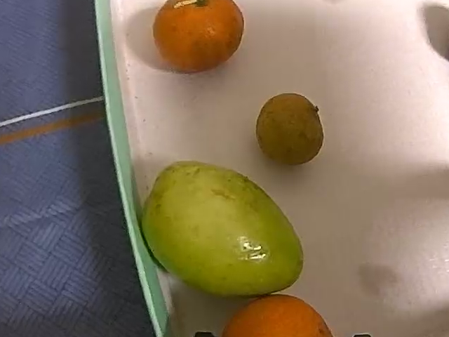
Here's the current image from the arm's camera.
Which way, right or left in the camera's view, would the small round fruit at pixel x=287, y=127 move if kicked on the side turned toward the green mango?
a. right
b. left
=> a
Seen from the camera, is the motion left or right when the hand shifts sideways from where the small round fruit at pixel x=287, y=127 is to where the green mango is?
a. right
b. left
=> b
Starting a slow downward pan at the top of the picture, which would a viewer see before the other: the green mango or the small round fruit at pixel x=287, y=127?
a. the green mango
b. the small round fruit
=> b
